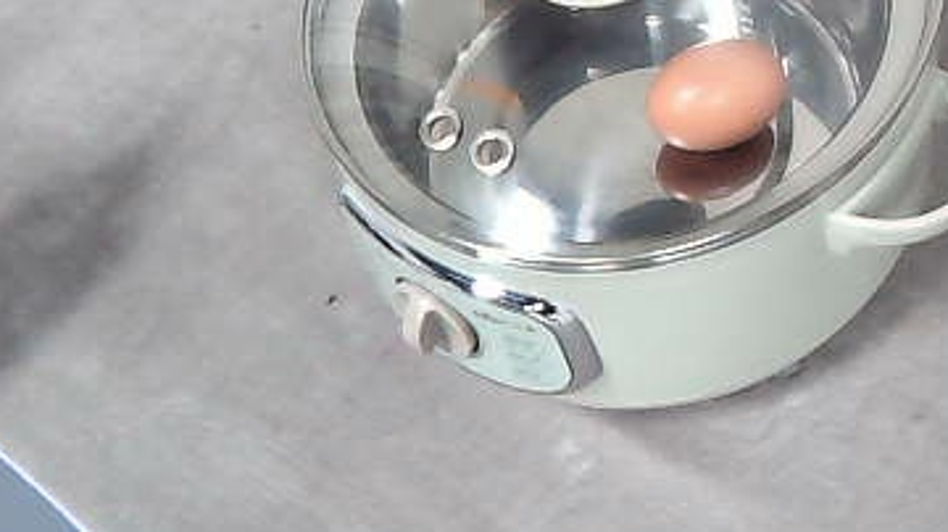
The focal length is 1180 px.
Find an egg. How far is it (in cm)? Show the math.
Location: (714, 90)
Edge pixels: (649, 94), (786, 94)
Apparent size = 786 - 649 = 137 px
Actual size ≈ 5.3 cm
Distance = focal length * actual size / apparent size = 1180 * 5.3 / 137 = 45.6 cm
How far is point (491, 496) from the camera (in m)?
0.518
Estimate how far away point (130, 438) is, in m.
0.556
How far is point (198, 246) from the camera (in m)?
0.594
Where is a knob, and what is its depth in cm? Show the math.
Location: (435, 327)
Edge pixels: (395, 295), (468, 356)
Apparent size = sqrt((468 - 395)^2 + (356 - 295)^2) = 95 px
Actual size ≈ 3.6 cm
Distance = focal length * actual size / apparent size = 1180 * 3.6 / 95 = 44.7 cm
